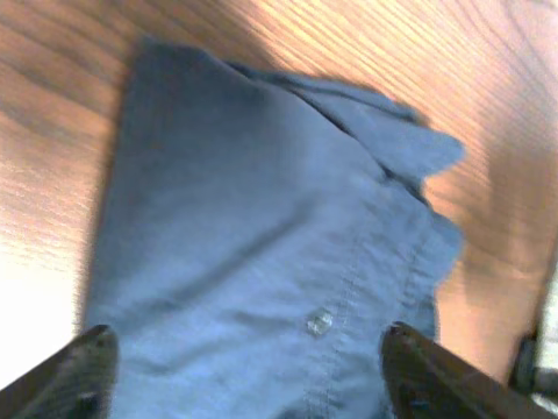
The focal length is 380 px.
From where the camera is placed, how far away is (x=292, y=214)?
0.806 feet

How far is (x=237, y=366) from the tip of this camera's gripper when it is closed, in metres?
0.158

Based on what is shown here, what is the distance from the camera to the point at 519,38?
1.242ft

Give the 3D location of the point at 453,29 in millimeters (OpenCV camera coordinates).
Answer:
(144, -148, 321)

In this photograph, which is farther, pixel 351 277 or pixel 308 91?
pixel 351 277

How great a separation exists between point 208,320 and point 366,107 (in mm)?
182

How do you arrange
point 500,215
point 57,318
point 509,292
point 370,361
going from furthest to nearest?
point 509,292, point 500,215, point 370,361, point 57,318

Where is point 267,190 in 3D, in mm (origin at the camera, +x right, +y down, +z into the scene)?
(-7, -12, 234)

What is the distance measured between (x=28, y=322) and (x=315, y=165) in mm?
185

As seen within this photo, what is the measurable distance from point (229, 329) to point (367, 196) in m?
0.138

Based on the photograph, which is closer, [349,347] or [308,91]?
[308,91]

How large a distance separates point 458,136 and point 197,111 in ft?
0.807

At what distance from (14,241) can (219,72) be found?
13.2 cm

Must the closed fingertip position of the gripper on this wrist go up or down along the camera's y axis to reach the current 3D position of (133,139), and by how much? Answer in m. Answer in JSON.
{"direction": "up", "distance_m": 0.069}

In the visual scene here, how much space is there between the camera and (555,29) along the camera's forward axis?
0.415 meters

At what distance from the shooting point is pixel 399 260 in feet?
1.030

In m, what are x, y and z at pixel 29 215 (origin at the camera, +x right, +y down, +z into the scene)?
(-0.114, 0.003, 0.164)

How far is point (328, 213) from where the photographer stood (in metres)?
0.263

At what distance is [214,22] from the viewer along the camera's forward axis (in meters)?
0.204

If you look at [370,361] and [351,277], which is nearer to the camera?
[351,277]

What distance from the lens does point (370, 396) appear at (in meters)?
0.311

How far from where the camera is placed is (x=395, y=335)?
96mm

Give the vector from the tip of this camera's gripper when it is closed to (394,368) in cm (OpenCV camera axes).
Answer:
(3.7, 0.6, 0.1)

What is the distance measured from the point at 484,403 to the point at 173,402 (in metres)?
0.197

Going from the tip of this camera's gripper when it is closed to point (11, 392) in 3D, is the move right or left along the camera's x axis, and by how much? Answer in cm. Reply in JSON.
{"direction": "left", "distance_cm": 3.5}

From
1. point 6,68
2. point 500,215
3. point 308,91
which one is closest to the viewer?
point 6,68

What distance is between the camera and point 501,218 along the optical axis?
1.314 ft
